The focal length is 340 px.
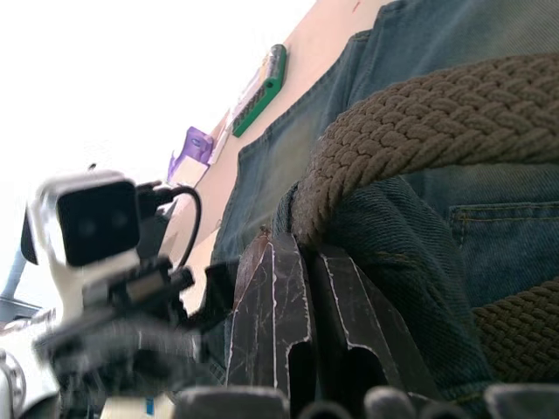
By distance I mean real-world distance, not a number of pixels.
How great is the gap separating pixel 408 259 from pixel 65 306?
166 millimetres

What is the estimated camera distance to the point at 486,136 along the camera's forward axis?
0.219 ft

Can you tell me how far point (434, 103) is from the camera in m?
0.073

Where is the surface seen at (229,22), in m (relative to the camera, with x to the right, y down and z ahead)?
(-0.116, -0.424, 0.781)

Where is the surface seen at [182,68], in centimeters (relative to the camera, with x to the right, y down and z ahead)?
(-26.6, -37.8, 93.1)

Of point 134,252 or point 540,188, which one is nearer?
point 540,188

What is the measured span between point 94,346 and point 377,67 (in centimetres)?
28.6

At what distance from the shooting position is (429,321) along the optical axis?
0.092 metres

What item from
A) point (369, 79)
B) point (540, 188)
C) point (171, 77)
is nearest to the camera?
point (540, 188)

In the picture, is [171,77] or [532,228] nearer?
[532,228]

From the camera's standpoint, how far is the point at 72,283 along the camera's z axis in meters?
0.172

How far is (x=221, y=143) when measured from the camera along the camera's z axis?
2.306 ft

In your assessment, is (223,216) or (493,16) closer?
(493,16)

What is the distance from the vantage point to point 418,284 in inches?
3.64

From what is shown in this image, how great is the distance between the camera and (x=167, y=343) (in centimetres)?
13.9

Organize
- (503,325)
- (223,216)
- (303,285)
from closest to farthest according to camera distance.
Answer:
1. (303,285)
2. (503,325)
3. (223,216)

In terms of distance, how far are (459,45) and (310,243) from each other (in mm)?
207

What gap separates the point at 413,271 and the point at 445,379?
29mm

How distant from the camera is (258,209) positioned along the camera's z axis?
0.413 meters

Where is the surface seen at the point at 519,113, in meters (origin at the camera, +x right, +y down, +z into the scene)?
(0.046, -0.018, 0.065)

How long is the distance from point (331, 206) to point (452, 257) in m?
0.059

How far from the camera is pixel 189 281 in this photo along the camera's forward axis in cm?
18.2

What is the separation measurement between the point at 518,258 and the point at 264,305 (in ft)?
0.426
